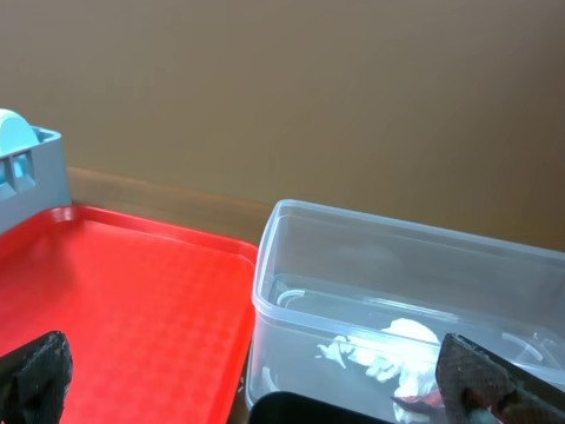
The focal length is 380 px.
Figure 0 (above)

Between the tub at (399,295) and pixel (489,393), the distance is 36.4 centimeters.
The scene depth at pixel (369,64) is 53.3 centimeters.
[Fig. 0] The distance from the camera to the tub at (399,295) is 42.7 centimeters.
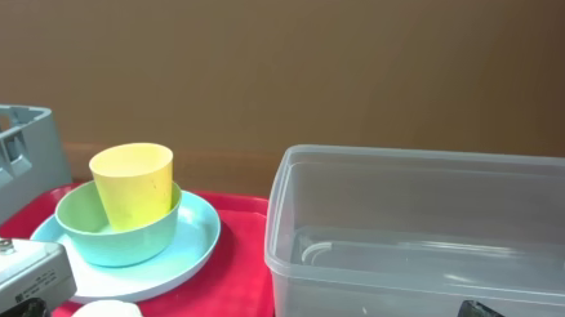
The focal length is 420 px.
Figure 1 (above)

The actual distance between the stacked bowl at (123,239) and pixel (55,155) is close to 21.3 centimeters.
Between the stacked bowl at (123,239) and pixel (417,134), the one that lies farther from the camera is pixel (417,134).
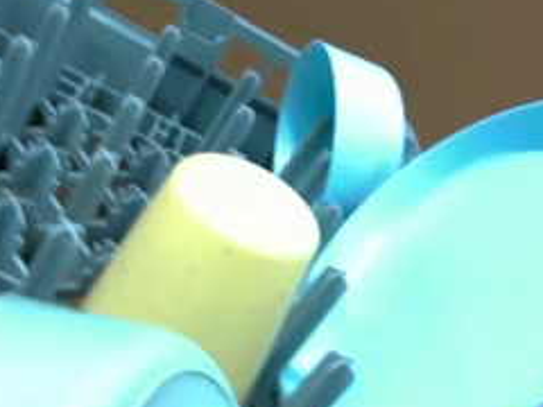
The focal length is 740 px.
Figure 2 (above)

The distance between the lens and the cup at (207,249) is 23.5 centimeters.
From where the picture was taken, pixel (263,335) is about 25.6 centimeters away.
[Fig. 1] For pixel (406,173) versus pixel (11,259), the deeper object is pixel (406,173).
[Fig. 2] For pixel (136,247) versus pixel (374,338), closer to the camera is pixel (136,247).
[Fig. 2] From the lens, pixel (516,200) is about 33.3 centimeters away.
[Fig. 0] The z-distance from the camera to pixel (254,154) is 60.8 centimeters.
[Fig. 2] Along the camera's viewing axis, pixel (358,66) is 41.8 centimeters out.
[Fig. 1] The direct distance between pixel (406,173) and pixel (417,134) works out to 23.3 centimeters.
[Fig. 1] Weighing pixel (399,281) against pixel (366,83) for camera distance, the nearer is pixel (399,281).
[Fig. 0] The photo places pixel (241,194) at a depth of 64.0 centimeters.
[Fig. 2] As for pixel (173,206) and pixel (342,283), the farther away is pixel (342,283).
